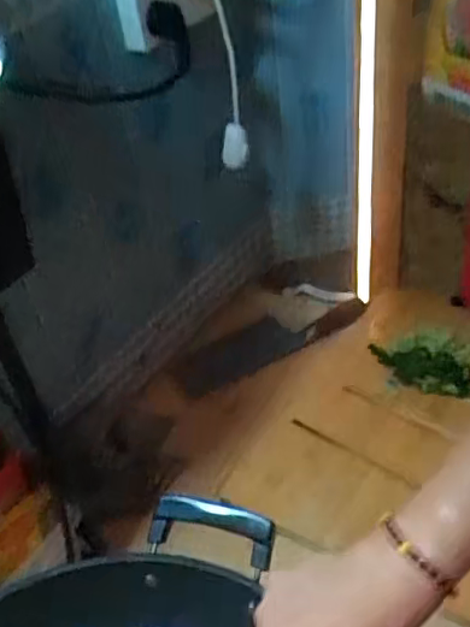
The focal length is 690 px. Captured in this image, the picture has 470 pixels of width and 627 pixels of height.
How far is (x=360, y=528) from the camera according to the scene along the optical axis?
0.763 meters

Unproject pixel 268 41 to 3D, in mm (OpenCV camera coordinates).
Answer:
(54, -438, 1148)

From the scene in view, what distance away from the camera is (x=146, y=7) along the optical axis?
836 millimetres

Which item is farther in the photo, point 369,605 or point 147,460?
point 147,460

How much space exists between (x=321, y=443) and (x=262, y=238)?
404mm

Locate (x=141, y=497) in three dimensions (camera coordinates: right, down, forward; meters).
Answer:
(-0.111, 0.219, 0.800)

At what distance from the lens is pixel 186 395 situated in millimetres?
951

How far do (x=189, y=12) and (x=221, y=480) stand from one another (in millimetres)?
585

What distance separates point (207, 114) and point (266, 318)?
1.157 ft

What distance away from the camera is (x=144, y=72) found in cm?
88.7

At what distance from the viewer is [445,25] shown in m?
0.919

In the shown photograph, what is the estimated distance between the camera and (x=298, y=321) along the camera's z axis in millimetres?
1173

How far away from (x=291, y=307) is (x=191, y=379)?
0.879 feet

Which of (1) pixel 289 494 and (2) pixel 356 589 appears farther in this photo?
(1) pixel 289 494

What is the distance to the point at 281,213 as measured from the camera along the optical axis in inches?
43.88

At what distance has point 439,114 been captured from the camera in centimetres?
100.5

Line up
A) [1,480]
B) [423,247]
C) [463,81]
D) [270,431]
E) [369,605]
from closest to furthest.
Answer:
[369,605], [1,480], [270,431], [463,81], [423,247]

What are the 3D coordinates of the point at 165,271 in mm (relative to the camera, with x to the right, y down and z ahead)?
(-103, -61, 1030)

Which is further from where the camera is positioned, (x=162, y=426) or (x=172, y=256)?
(x=172, y=256)

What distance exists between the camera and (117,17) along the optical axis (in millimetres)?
845

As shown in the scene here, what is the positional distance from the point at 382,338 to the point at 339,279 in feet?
1.160

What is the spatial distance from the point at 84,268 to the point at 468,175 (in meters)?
0.632

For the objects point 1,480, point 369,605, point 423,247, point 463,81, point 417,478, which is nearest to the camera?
point 369,605
